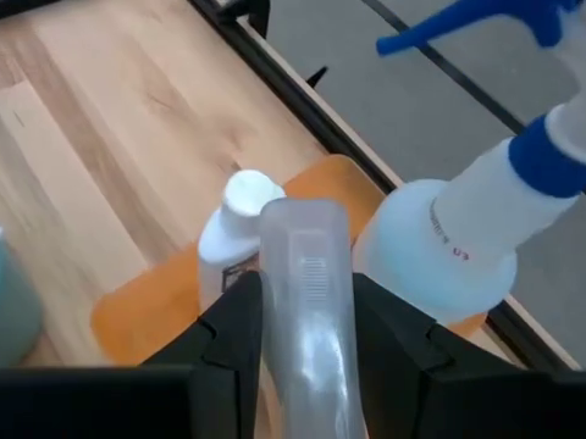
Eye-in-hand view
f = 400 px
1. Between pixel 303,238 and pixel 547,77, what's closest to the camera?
pixel 303,238
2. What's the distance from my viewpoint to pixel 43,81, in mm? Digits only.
422
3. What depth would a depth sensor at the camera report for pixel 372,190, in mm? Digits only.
370
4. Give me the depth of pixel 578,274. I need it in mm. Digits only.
1519
